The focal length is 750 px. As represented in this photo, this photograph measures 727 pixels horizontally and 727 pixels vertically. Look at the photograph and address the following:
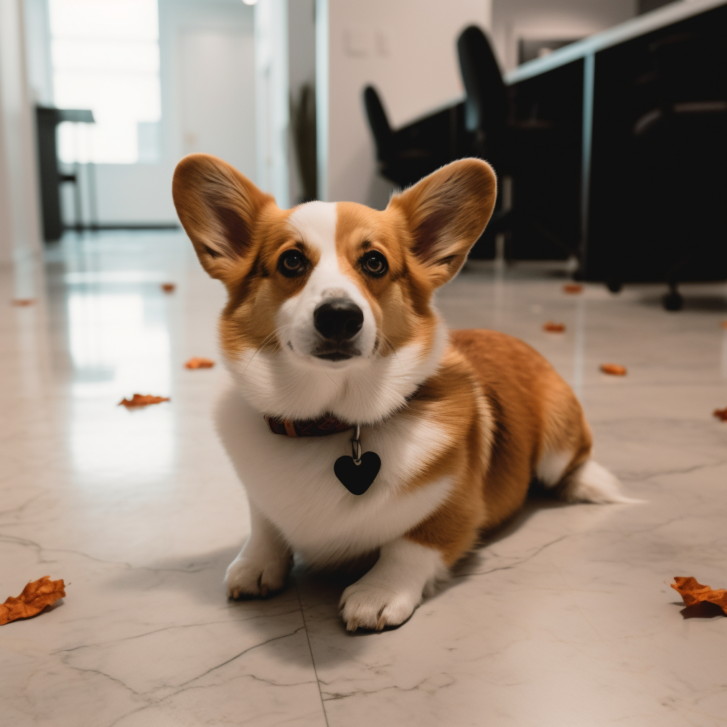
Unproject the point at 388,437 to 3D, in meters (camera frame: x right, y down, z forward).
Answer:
(0.04, 0.11, 1.08)

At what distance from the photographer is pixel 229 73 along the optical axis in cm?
1342

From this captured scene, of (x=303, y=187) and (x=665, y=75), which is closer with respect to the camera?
(x=665, y=75)

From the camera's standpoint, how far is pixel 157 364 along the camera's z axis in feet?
8.91

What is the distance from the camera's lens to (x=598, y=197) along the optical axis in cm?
475

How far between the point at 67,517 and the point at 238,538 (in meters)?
0.34

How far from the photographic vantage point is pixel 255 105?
45.3 ft

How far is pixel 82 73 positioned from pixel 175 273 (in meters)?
8.80

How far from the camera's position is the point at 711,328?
336cm

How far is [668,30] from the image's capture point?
3949mm

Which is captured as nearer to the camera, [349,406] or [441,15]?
[349,406]

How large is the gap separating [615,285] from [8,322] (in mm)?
3346

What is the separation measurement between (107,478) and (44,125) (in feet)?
29.3

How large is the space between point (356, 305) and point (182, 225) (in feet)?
1.22

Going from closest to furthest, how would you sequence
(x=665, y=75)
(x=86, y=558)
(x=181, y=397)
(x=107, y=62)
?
(x=86, y=558) < (x=181, y=397) < (x=665, y=75) < (x=107, y=62)

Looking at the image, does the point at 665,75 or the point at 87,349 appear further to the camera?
the point at 665,75

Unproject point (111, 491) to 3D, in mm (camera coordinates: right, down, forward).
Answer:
(-518, 262, 1531)

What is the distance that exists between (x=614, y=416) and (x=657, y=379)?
1.65 feet

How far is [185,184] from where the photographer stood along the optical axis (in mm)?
1133

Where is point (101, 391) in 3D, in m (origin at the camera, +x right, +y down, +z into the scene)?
(-0.82, 0.09, 2.34)

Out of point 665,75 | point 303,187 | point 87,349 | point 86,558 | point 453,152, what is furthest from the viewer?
point 303,187

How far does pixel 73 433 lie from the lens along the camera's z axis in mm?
1907

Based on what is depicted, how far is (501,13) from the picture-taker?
11.3m
